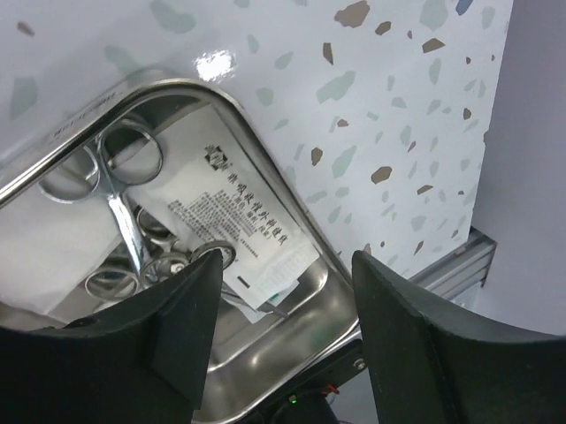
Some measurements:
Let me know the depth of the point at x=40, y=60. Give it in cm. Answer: 13.1
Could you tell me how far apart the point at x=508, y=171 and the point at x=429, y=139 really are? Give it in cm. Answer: 14.3
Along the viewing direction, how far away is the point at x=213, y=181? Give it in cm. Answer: 18.5
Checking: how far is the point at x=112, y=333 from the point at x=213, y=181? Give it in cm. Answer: 13.1
